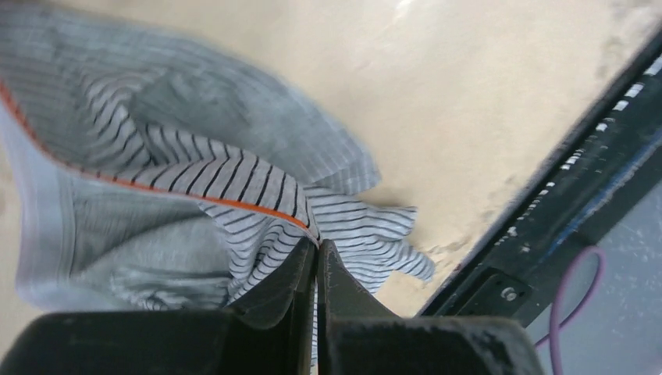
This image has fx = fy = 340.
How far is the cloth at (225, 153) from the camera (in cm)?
19.0
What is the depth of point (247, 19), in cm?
17.7
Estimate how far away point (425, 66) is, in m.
0.214
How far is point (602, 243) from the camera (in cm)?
34.1
